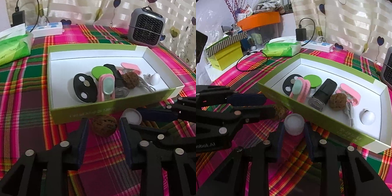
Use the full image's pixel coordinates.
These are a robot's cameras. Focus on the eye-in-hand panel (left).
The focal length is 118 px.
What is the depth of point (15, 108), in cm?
13.7
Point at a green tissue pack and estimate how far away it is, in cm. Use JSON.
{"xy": [7, 50], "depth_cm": 18.3}
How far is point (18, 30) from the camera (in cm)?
19.6
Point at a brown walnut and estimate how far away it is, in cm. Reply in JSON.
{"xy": [103, 127], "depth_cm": 12.7}
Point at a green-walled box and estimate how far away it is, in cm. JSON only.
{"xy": [84, 112], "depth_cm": 13.6}
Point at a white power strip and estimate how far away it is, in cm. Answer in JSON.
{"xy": [46, 29], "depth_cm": 30.1}
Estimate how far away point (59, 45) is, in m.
0.205
